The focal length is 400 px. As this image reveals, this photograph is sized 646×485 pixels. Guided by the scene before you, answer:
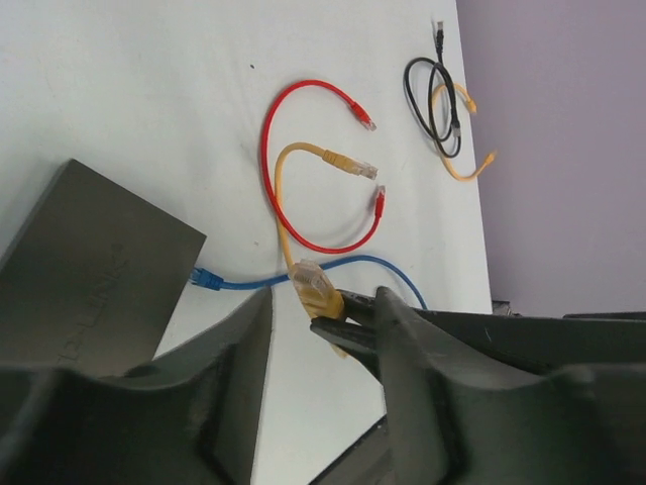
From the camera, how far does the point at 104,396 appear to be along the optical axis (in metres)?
0.04

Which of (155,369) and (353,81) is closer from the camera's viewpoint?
(155,369)

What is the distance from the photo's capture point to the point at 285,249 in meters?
0.38

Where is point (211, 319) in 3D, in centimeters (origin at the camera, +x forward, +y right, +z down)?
(32.2, -9.4, 6.1)

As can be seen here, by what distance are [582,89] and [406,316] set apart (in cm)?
74.0

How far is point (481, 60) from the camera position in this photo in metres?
0.74

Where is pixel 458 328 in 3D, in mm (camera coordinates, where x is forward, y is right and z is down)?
(149, 50, 32)

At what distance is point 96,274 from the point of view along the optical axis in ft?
0.78

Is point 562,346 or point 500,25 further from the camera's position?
point 500,25

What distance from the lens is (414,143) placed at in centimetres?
56.4

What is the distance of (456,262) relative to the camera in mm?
653

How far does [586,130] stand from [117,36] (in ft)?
2.33

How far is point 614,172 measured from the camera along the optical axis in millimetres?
653

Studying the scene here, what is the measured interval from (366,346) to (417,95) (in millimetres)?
504

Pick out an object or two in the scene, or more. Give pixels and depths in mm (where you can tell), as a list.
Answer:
- table (151, 82): 290 mm
- red cable (264, 162)

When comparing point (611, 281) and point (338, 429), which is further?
point (611, 281)

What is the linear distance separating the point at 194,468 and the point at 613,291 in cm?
81.8

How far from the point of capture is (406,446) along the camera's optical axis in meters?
0.09
